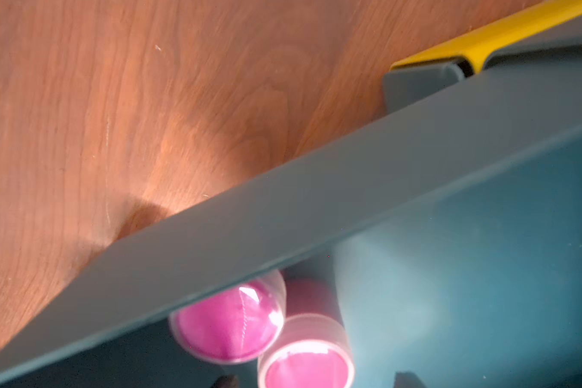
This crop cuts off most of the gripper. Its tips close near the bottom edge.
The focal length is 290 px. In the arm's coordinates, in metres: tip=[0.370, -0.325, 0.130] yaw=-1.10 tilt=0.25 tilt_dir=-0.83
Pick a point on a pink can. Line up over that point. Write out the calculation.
Pink can: at (306, 374)
Going straight down, the gripper lands at: (316, 374)
Error right in the picture ≈ -0.004 m
Error up in the picture ≈ 0.000 m
Picture right, in the arm's axes = (cos(yaw), sin(yaw)) = (cos(-1.10), sin(-1.10)) = (0.454, -0.891)
Picture up, in the arm's axes = (-sin(yaw), cos(yaw)) = (0.891, 0.454)
Move = error right * picture right + error up * picture up = -0.004 * (0.454, -0.891) + 0.000 * (0.891, 0.454) = (-0.002, 0.004) m
Goal = tip + move = (0.370, -0.325) + (-0.002, 0.004) = (0.368, -0.321) m
Distance to move = sqrt((-0.002)^2 + 0.004^2) = 0.004 m
Lined up already (within 0.02 m)? 0.004 < 0.02, so yes
